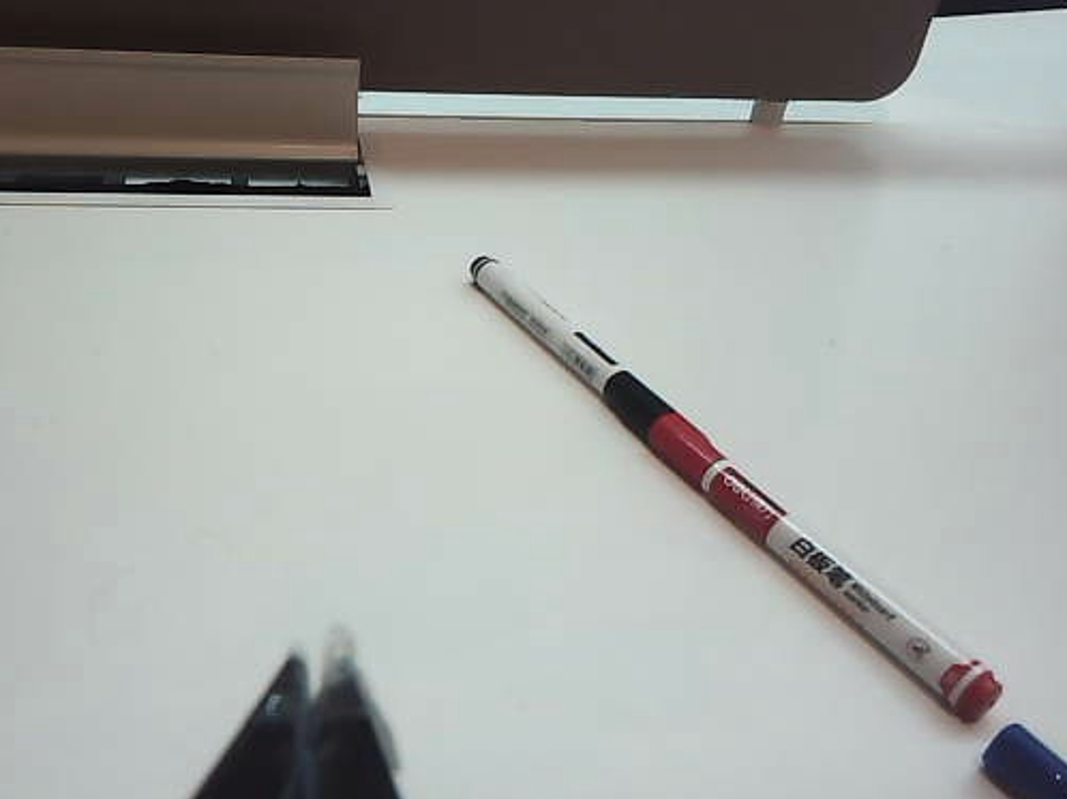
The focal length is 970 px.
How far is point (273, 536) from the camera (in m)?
0.340
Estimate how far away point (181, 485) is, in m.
0.359
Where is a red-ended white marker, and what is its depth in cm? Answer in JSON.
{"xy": [956, 677], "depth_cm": 29.3}
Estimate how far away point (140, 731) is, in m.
0.271
